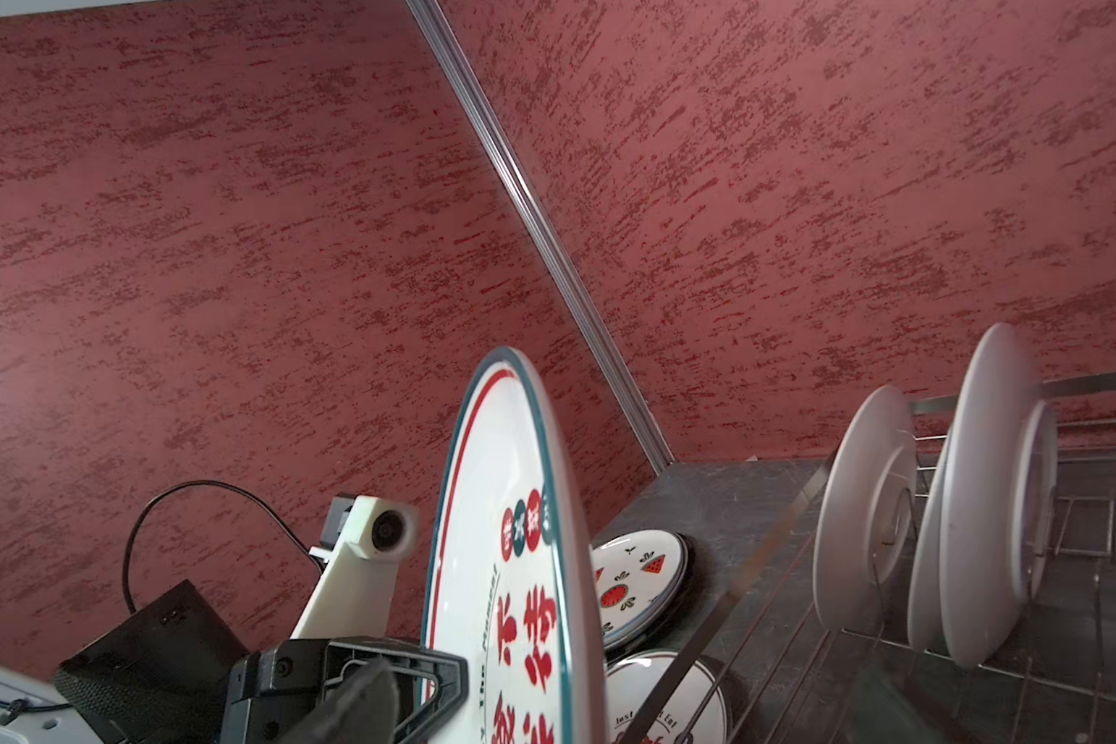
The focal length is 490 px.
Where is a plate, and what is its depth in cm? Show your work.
Position in the image: (865, 511)
Endpoints: (845, 627), (888, 386)
Size in pixels = √((888 - 845)² + (627 - 386)²) = 245 px
Actual size ≈ 16.7 cm
Depth = focal length × actual size / size in pixels = 490 × 16.7 / 245 = 33.4 cm
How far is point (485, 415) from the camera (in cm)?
18.9
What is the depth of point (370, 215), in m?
0.765
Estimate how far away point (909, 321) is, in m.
0.536
